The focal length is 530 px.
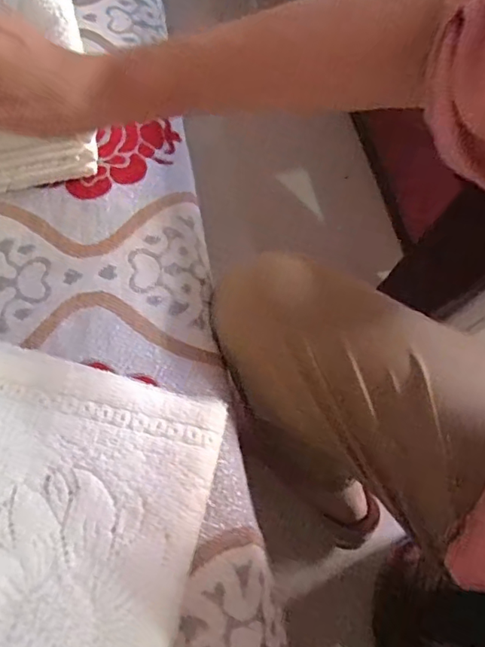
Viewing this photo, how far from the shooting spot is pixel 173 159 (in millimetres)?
495

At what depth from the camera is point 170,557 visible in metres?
0.336

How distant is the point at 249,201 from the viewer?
41.83 inches

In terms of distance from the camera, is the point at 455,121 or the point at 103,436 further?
the point at 103,436

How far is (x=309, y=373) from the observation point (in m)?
0.424

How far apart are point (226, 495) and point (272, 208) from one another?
766mm

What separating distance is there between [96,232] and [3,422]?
0.172 meters

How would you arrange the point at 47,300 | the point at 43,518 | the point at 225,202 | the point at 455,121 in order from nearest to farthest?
the point at 455,121 → the point at 43,518 → the point at 47,300 → the point at 225,202

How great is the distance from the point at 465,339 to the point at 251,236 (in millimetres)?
691

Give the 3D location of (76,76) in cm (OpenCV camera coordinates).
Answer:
(-10.0, -14.8, 29.8)

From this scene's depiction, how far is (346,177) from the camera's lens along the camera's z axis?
1.003 meters

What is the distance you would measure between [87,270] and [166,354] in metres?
0.095

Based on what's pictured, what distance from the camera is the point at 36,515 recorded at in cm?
33.8

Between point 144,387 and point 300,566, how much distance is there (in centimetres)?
50.2

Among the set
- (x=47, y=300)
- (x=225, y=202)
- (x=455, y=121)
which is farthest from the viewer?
(x=225, y=202)

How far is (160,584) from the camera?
12.91 inches

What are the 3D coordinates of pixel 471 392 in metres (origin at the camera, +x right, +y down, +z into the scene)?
(0.178, 0.052, 0.442)

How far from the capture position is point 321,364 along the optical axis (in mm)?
421

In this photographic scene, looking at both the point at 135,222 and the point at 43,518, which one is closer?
the point at 43,518

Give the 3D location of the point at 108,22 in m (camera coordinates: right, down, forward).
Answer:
(-0.142, -0.319, 0.525)

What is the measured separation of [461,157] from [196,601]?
323mm

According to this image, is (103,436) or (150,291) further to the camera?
(150,291)

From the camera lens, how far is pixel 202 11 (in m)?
1.620
